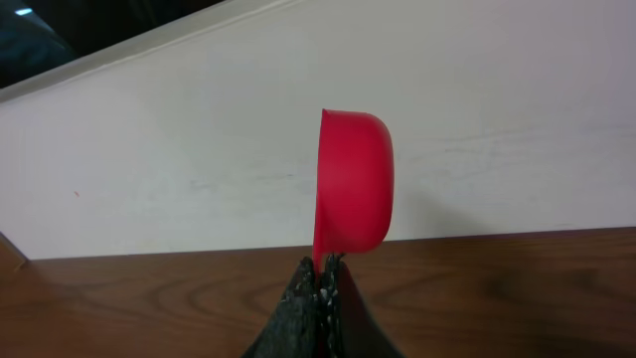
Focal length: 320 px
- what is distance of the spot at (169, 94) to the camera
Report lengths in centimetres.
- 45 centimetres
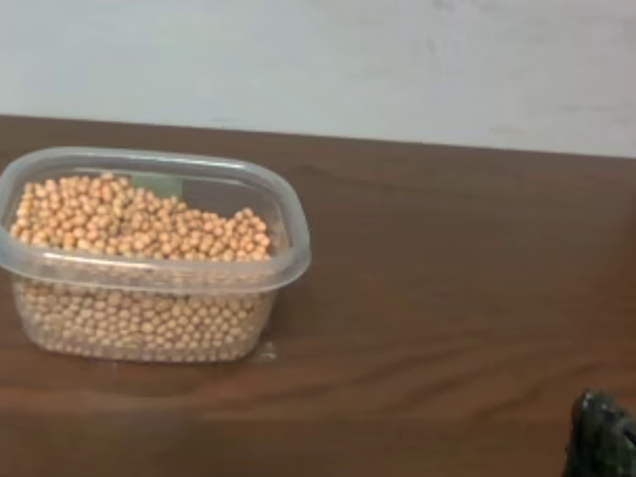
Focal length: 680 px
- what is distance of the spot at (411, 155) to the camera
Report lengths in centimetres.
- 64 centimetres
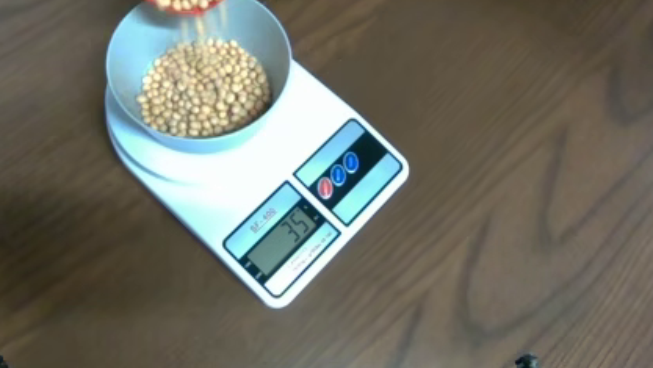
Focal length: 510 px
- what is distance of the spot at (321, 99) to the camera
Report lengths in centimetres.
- 40 centimetres
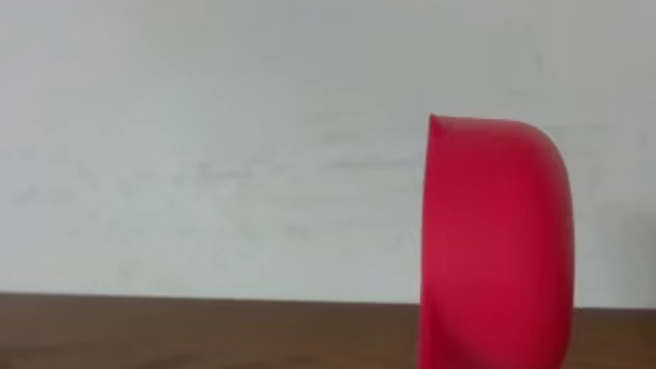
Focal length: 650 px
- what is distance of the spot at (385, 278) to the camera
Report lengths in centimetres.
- 53 centimetres
